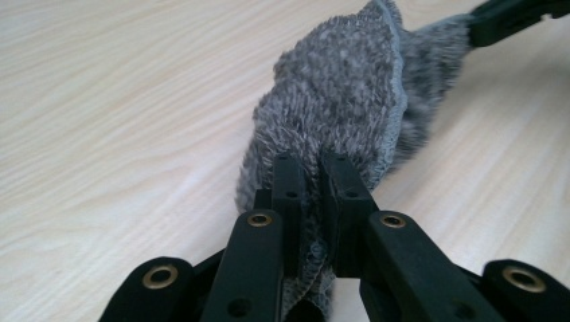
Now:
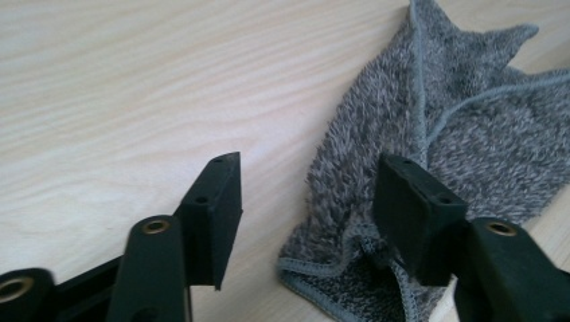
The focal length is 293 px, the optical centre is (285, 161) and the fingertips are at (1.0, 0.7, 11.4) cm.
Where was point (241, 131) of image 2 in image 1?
[178, 161]
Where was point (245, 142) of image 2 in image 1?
[182, 171]
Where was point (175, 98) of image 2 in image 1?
[118, 143]
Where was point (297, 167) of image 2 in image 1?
[231, 184]
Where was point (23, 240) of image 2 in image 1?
out of view
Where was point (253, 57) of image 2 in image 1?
[189, 90]
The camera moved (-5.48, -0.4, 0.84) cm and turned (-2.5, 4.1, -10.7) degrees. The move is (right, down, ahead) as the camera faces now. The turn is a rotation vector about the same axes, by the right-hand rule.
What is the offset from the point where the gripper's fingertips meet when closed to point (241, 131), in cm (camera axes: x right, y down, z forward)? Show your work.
Same point in image 1: (178, 161)
Lens distortion: small
Corrected for the turn = (178, 161) rotated by (2.5, -4.1, 10.7) degrees = (157, 126)
Shift in x = 157 - 241 = -84 px
Pixels from centre = 157 - 285 = -128 px
Depth = (focal length * move right - pixels from centre * move ahead) / shift = (293 * (-5.48) - (-128) * 0.84) / (-84) = (-1605.64 - (-107.52)) / (-84) = -1498.12 / (-84) = 17.8 cm
Right of the camera = (x - centre x) * depth / focal length = (241 - 285) * 17.8 / 293 = -2.7 cm
Down from the camera = (y - centre y) * depth / focal length = (131 - 161) * 17.8 / 293 = -1.8 cm
Offset = (right, down, depth) - fingertips = (-2.7, -1.8, 17.8) - (1.0, 0.7, 11.4) = (-3.7, -2.5, 6.4) cm
Between the fingers? no
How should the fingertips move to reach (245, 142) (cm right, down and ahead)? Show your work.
Same point in image 1: (182, 171)
Lens distortion: small
Corrected for the turn = (182, 171) rotated by (2.5, -4.1, 10.7) degrees = (159, 137)
Shift in x = 159 - 245 = -86 px
Pixels from centre = 159 - 285 = -126 px
Depth = (focal length * move right - pixels from centre * move ahead) / shift = (293 * (-5.48) - (-126) * 0.84) / (-86) = (-1605.64 - (-105.84)) / (-86) = -1499.8 / (-86) = 17.4 cm
Right of the camera = (x - centre x) * depth / focal length = (245 - 285) * 17.4 / 293 = -2.4 cm
Down from the camera = (y - centre y) * depth / focal length = (142 - 161) * 17.4 / 293 = -1.1 cm
Offset = (right, down, depth) - fingertips = (-2.4, -1.1, 17.4) - (1.0, 0.7, 11.4) = (-3.4, -1.8, 6.0) cm
Between the fingers? no
